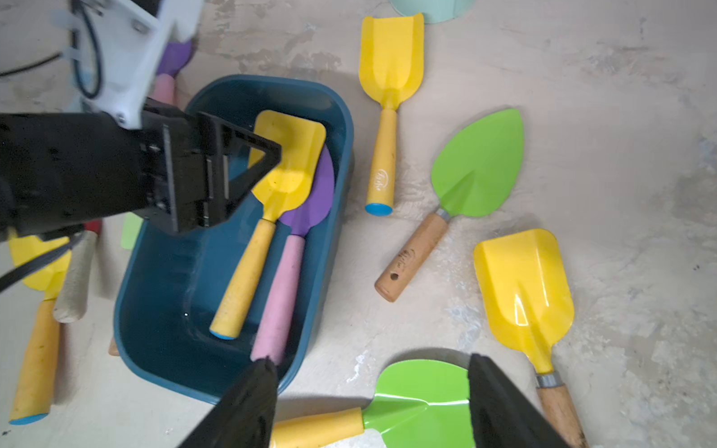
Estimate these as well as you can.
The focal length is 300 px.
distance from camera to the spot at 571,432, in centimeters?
22.1 centimeters, roughly.

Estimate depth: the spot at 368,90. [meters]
Close to 0.320 meters.

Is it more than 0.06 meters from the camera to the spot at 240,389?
Yes.

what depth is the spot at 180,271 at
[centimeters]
It's roughly 30.5 centimeters from the lens.

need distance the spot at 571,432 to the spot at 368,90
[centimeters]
Around 32.3 centimeters.

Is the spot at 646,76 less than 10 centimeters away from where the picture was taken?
No.

